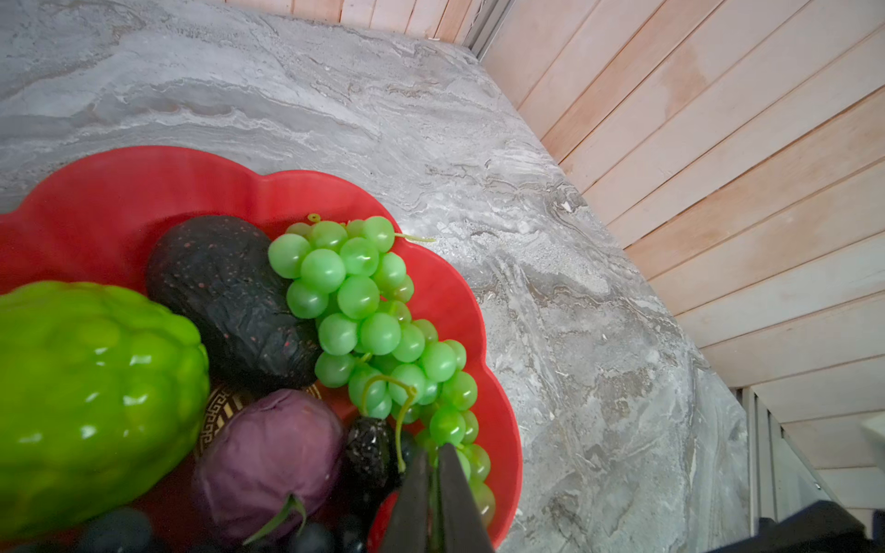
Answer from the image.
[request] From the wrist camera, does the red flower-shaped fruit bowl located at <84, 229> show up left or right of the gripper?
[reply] left
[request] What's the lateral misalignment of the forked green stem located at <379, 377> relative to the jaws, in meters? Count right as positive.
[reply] -0.024
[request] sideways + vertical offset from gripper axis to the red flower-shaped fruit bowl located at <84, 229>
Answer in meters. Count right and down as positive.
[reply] [-0.144, -0.050]
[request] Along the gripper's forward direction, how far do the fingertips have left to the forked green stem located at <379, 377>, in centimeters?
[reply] 5.3
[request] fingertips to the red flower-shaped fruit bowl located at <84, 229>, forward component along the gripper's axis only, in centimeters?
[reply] 6.6
